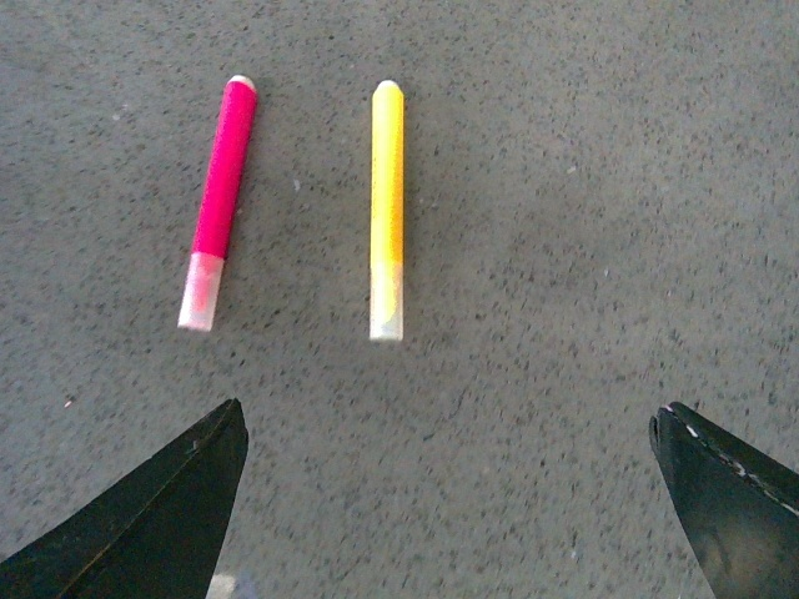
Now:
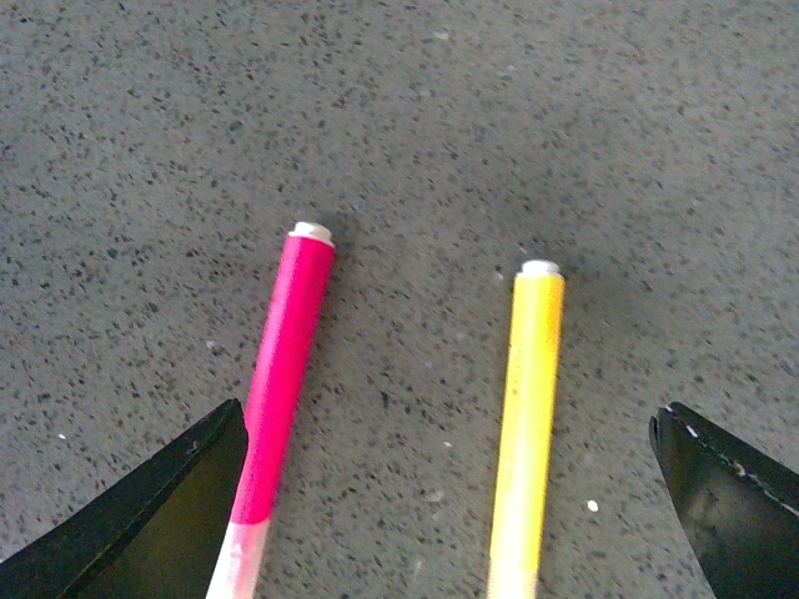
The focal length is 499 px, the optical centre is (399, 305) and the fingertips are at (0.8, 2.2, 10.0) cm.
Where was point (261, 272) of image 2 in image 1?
[213, 116]
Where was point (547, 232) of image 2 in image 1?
[394, 74]
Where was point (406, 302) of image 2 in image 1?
[305, 125]
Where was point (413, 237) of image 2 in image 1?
[308, 86]
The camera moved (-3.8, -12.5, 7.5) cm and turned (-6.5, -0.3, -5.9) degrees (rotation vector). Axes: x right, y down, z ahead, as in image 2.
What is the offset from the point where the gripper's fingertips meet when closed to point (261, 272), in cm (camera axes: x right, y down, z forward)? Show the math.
Match in image 1: (213, 116)
Lens distortion: small
Corrected for the turn = (213, 116) rotated by (6.5, 0.3, 5.9) degrees = (230, 29)
Disparity in y = 29 - 272 = -243 px
Pixels from centre = 29 - 305 = -276 px
Depth = (focal length · move down - pixels from centre · move ahead) / disparity = (499 · (-12.5) - (-276) · 7.5) / (-243) = (-6237.5 - (-2070)) / (-243) = -4167.5 / (-243) = 17.2 cm
Right of the camera = (x - centre x) · depth / focal length = (261 - 399) · 17.2 / 499 = -4.8 cm
Down from the camera = (y - centre y) · depth / focal length = (272 - 305) · 17.2 / 499 = -1.1 cm
From the fingertips = (right, down, depth) - fingertips = (-4.8, -1.1, 17.2) - (0.8, 2.2, 10.0) = (-5.6, -3.3, 7.2) cm
Is that point where the fingertips would close? no
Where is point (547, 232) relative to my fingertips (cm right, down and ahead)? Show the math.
Match in image 1: (394, 74)
Lens distortion: small
Corrected for the turn = (394, 74) rotated by (6.5, 0.3, 5.9) degrees = (425, 2)
Disparity in y = 2 - 232 = -230 px
Pixels from centre = 2 - 305 = -303 px
Depth = (focal length · move down - pixels from centre · move ahead) / disparity = (499 · (-12.5) - (-303) · 7.5) / (-230) = (-6237.5 - (-2272.5)) / (-230) = -3965 / (-230) = 17.2 cm
Right of the camera = (x - centre x) · depth / focal length = (547 - 399) · 17.2 / 499 = 5.1 cm
Down from the camera = (y - centre y) · depth / focal length = (232 - 305) · 17.2 / 499 = -2.5 cm
From the fingertips = (right, down, depth) - fingertips = (5.1, -2.5, 17.2) - (0.8, 2.2, 10.0) = (4.3, -4.7, 7.2) cm
Is that point where the fingertips would close? no
